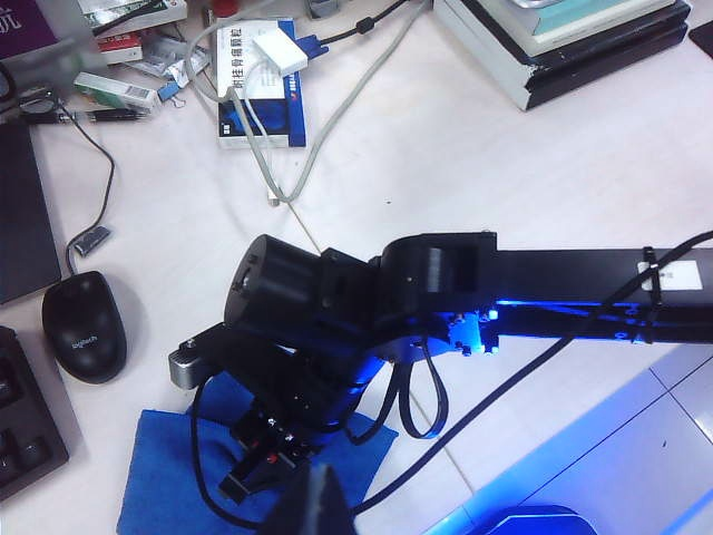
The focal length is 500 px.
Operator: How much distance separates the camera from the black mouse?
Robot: 452 millimetres
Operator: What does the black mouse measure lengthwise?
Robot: 106 millimetres
